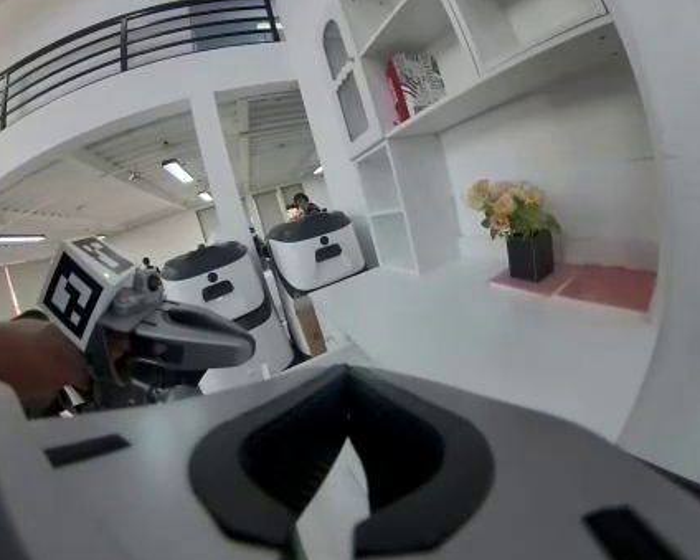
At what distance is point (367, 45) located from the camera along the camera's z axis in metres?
0.616

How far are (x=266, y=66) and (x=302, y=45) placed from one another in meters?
0.476

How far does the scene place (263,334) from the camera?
56.02 inches

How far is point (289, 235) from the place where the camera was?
142.4 cm

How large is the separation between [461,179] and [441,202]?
0.381 ft

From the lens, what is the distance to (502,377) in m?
0.364

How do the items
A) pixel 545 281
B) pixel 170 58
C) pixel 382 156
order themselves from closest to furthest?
pixel 545 281, pixel 382 156, pixel 170 58

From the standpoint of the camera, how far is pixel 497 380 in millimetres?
363

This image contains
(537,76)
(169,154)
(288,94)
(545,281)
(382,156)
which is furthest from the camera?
(169,154)

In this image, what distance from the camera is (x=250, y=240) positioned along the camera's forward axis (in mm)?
2010

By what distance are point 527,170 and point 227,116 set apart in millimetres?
3063

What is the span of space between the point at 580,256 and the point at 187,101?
2.731 m

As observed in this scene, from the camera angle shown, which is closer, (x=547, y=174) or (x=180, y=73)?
(x=547, y=174)

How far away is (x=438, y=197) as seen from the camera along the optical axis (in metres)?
0.880

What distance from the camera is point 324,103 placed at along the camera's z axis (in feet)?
5.045

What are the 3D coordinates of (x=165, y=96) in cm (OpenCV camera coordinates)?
(-157.2, -147.8, 148.1)

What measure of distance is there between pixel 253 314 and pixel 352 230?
2.537 ft

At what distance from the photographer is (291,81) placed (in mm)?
1869

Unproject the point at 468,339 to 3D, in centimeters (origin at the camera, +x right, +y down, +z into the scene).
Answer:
(24.2, 12.7, 48.7)

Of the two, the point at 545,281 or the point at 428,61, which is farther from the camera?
the point at 428,61

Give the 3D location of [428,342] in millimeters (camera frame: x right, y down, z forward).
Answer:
(169, 139, 528)

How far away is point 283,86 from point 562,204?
244.4 centimetres

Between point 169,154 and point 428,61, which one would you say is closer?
point 428,61
